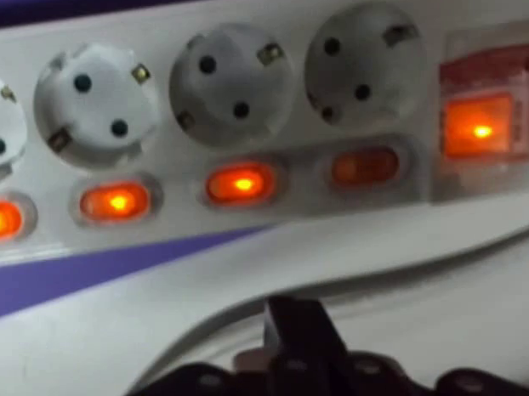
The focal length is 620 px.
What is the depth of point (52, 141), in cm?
20.2
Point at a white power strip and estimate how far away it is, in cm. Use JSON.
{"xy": [54, 217], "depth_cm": 20.6}
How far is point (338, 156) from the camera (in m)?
0.204
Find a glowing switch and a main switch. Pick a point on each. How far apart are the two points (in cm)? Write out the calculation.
Glowing switch: at (241, 183), depth ≈ 20.5 cm
Main switch: at (480, 127), depth ≈ 20.5 cm
Difference across the image ≈ 8.0 cm
Depth difference = 20.5 − 20.5 = 0.0 cm
Straight-line distance = √(difference across the image² + depth difference²) = √(8.0² + 0.0²) = 8.0 cm
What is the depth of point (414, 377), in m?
0.278
